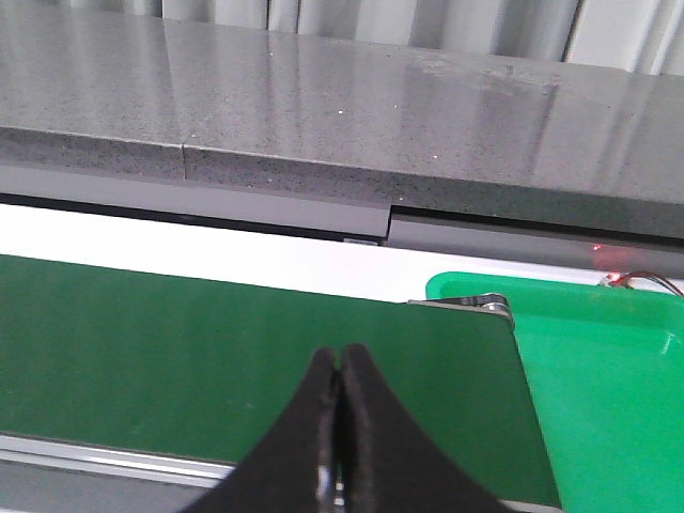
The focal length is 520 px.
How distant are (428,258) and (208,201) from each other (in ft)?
0.823

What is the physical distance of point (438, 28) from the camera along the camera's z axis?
3.469 feet

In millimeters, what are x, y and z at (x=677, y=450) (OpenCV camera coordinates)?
(247, 151, 386)

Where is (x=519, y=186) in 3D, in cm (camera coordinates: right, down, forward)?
(18.5, -5.9, 53.8)

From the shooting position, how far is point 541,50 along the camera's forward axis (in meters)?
1.067

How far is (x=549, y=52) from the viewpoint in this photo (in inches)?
42.02

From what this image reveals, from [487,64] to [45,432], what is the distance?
93.9 centimetres

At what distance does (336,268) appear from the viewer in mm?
547

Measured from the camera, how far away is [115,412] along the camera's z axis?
0.957 ft

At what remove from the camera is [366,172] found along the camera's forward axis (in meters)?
0.542

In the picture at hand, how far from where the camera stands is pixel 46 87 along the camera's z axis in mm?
651

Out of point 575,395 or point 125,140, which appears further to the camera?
point 125,140

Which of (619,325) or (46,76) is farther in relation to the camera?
(46,76)

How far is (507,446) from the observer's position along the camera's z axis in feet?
0.973

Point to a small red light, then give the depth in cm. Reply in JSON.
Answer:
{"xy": [595, 247], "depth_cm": 58.3}

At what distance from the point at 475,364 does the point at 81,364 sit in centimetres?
24.5

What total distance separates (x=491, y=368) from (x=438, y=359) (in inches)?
1.35

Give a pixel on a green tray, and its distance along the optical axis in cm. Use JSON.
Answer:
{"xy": [609, 363], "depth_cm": 46.1}

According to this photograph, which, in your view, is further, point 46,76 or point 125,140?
point 46,76
